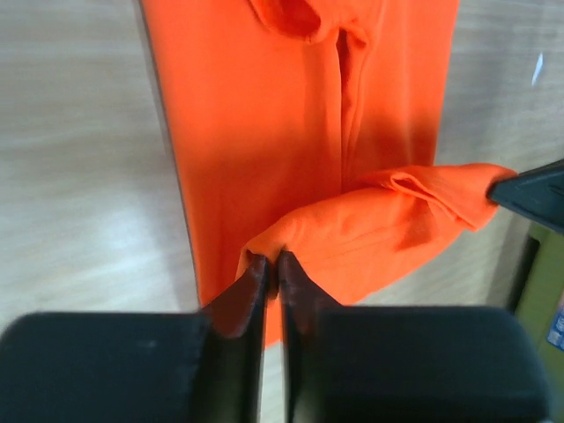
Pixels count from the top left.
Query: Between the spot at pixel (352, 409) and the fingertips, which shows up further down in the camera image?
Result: The spot at pixel (352, 409) is further down in the camera image.
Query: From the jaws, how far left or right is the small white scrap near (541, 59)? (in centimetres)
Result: 26.4 cm right or so.
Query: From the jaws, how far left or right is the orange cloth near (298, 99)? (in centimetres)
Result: 1.3 cm right or so.
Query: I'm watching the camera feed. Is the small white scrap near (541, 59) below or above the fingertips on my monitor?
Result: The small white scrap near (541, 59) appears above the fingertips in the frame.
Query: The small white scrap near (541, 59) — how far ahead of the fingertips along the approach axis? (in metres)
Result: I'd say 0.253 m.
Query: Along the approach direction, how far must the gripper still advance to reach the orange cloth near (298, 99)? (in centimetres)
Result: 9.5 cm ahead.
